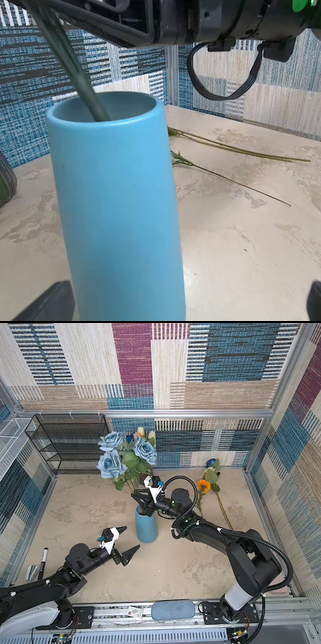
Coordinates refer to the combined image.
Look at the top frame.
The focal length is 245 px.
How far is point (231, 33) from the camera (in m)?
0.159
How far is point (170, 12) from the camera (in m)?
0.125
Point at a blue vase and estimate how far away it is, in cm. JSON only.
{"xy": [117, 227], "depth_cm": 15.0}
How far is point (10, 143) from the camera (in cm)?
53.9
